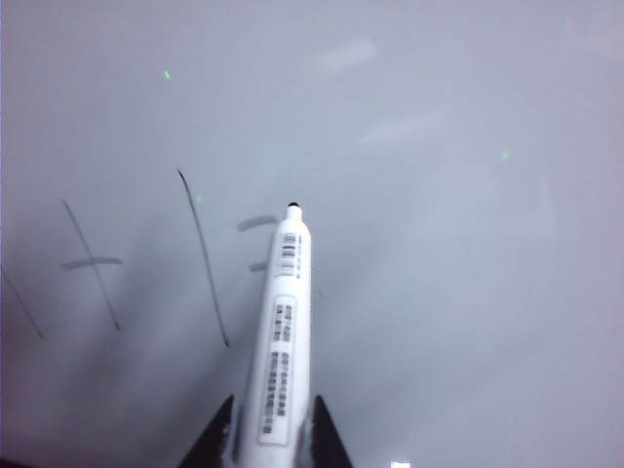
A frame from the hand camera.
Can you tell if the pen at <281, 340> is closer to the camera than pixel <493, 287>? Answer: Yes
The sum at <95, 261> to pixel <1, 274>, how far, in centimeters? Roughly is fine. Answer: Straight line: 13 centimeters.
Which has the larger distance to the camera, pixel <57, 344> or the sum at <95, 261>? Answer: Pixel <57, 344> is the farther one.
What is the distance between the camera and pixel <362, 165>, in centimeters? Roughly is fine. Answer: About 21 centimeters from the camera.
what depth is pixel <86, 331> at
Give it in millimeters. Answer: I'd estimate 357 millimeters.
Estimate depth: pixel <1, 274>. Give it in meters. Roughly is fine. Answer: 0.38 meters or so.
